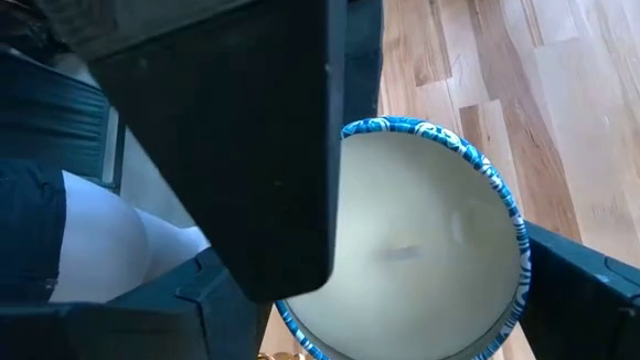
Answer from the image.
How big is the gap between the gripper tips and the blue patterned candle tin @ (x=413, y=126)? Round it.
Close to 4 cm.
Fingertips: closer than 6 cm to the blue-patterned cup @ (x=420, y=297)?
yes
